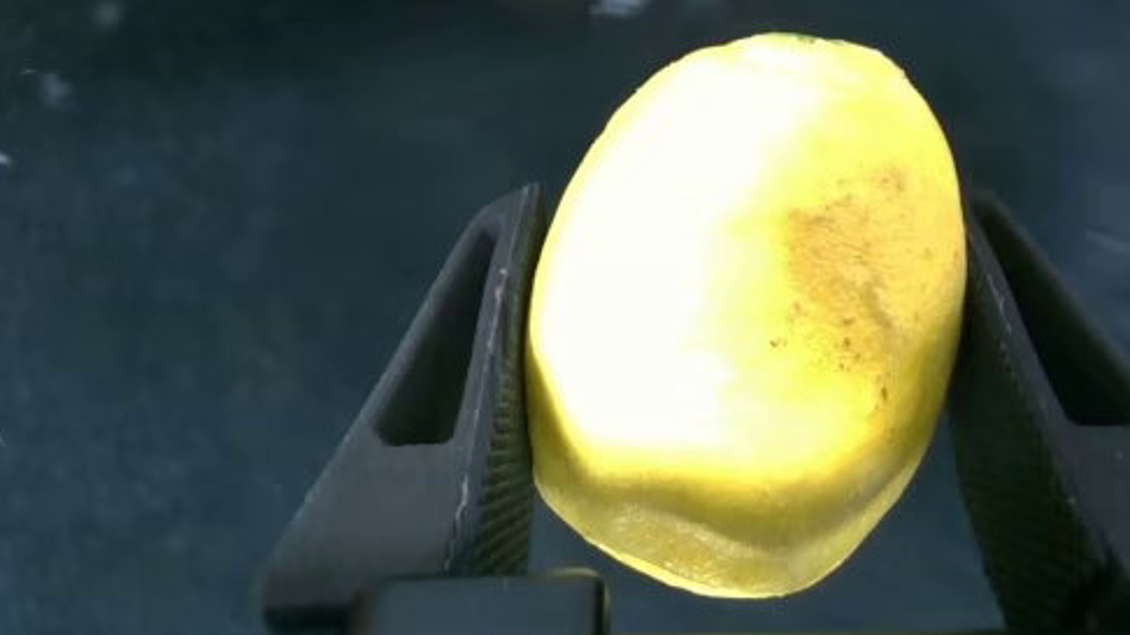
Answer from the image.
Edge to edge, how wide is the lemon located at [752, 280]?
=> 5.1 cm
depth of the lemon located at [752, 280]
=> 7.8 cm
